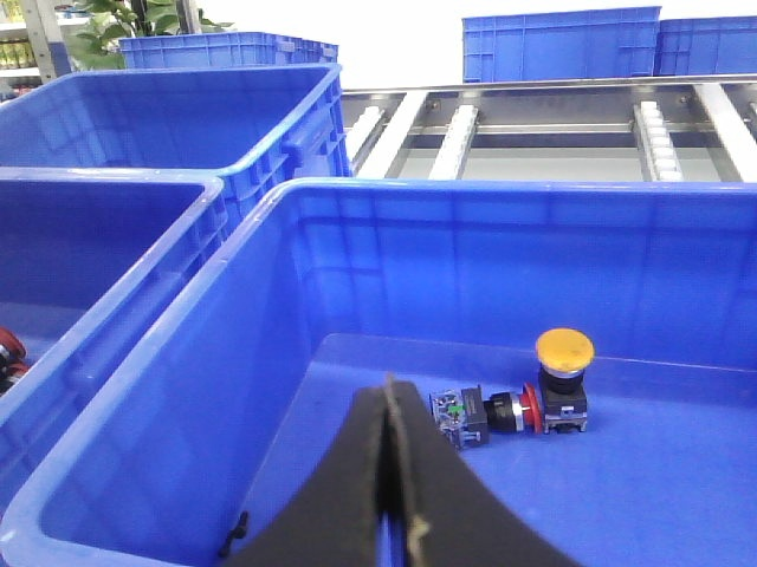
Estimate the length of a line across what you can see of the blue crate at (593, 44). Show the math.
Actual span: about 39.1 cm
Edges: (464, 48), (655, 41)
Span in the image = sqrt((655 - 464)^2 + (48 - 41)^2) = 191 px
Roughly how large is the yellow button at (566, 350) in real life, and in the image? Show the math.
Actual span: about 3.7 cm
Edges: (536, 350), (594, 350)
Span in the image = 594 - 536 = 58 px
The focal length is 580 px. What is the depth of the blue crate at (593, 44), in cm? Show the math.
Distance = focal length * actual span / span in the image = 580 * 39.1 / 191 = 118.7 cm
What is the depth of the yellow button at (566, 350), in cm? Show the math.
Distance = focal length * actual span / span in the image = 580 * 3.7 / 58 = 37.0 cm
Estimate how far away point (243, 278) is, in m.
0.397
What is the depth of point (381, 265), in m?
0.483
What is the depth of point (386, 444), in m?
0.092
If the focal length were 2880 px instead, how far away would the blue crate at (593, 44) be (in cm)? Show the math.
Distance = focal length * actual span / span in the image = 2880 * 39.1 / 191 = 589.6 cm
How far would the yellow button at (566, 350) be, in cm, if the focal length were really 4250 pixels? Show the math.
Distance = focal length * actual span / span in the image = 4250 * 3.7 / 58 = 271.1 cm
